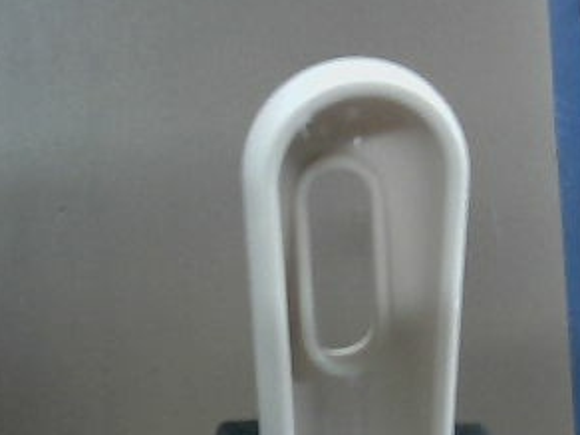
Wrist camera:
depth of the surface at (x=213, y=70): 9.4 inches.
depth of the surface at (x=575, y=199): 9.9 inches.
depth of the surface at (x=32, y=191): 9.2 inches.
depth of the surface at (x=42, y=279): 9.2 inches.
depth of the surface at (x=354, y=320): 9.4 inches.
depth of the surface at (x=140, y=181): 9.3 inches.
